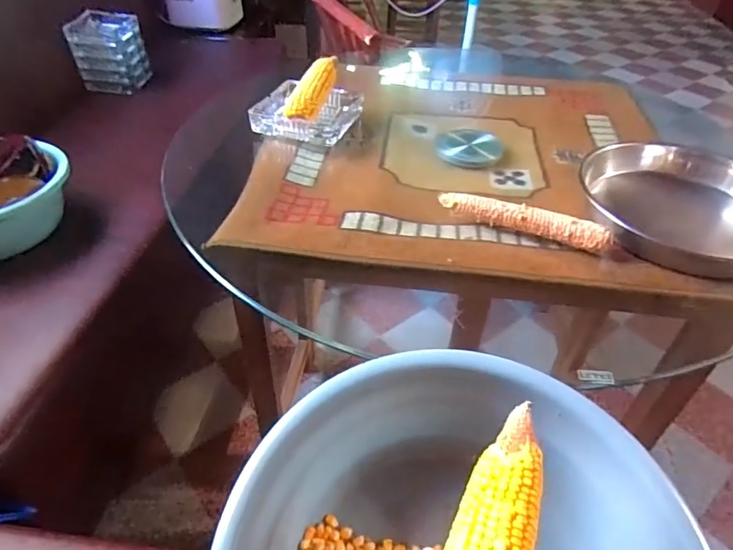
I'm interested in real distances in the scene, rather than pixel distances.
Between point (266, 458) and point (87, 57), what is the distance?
1347 mm

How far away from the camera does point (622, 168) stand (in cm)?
70.9

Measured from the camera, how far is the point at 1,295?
0.830 meters

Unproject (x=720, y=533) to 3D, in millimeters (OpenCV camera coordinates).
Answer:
(709, 518, 1009)

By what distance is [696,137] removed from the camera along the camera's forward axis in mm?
2163

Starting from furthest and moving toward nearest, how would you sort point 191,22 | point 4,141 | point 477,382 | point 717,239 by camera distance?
point 191,22 → point 4,141 → point 717,239 → point 477,382

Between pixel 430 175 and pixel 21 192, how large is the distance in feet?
2.231

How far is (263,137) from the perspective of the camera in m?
0.852

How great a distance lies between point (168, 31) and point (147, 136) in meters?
0.804

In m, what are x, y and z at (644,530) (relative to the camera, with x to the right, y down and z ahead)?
(0.212, 0.195, 0.384)

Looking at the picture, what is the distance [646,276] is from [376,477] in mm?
405

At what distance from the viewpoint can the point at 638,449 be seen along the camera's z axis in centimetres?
39.7

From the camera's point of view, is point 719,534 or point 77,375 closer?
point 77,375

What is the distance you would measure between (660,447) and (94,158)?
140.0cm

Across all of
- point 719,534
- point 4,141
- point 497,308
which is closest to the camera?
point 4,141

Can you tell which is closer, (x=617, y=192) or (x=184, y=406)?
(x=617, y=192)

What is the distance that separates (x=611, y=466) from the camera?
40.3cm

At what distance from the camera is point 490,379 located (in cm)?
45.2

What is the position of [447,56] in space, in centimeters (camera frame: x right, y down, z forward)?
(37.0, -100.1, 230.8)

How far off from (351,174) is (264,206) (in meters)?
0.150

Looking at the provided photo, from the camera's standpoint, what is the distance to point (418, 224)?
67.5 centimetres

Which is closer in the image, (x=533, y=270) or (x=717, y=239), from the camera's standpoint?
(x=533, y=270)

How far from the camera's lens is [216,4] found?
1738 mm
